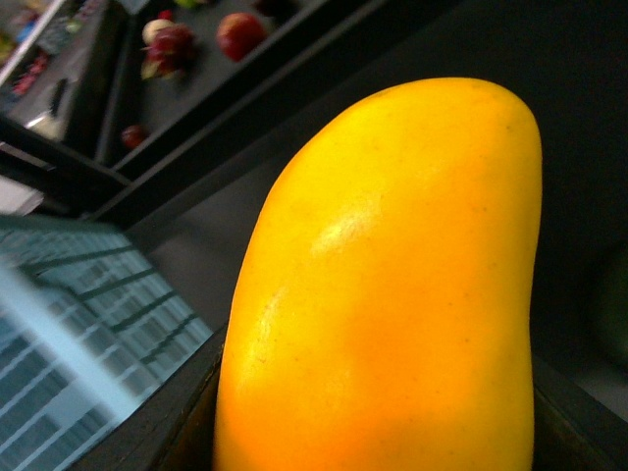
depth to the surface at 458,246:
0.062 meters
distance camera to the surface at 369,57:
0.558 meters
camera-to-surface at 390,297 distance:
0.062 meters
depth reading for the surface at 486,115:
0.067 meters
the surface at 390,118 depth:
0.069 meters
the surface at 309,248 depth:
0.065 meters
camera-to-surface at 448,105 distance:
0.068 meters
